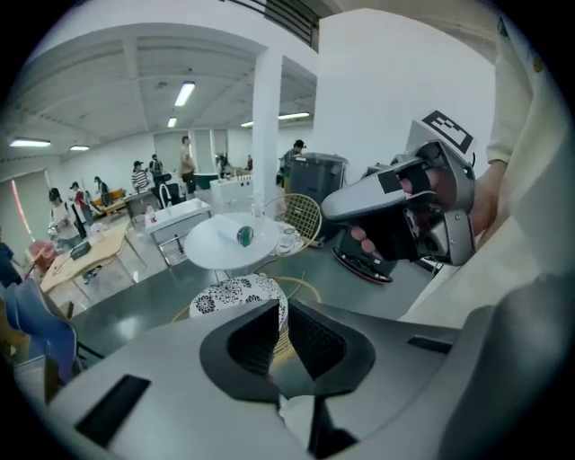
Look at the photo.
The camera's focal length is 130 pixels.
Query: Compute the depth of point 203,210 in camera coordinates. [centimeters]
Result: Approximately 132.8 cm.
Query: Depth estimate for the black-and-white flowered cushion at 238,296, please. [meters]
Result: Roughly 0.577 m.
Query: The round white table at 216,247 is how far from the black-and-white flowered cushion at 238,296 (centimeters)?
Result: Straight line: 24.6 cm.
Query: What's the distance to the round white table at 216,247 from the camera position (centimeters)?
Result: Somewhere near 57.5 cm.
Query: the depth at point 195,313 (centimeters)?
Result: Looks like 44.6 cm.
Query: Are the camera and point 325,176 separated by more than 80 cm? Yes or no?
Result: Yes.
